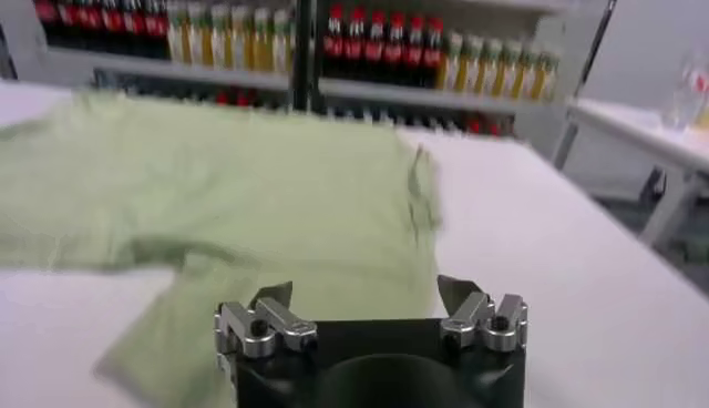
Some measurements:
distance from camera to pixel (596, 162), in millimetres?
2179 millimetres.
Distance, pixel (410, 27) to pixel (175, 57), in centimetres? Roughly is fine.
81 centimetres.
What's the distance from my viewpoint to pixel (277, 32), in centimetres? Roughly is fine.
124 centimetres.
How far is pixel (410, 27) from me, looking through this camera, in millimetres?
1228 millimetres.
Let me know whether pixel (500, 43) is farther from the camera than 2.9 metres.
No.
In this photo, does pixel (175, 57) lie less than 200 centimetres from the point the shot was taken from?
Yes.
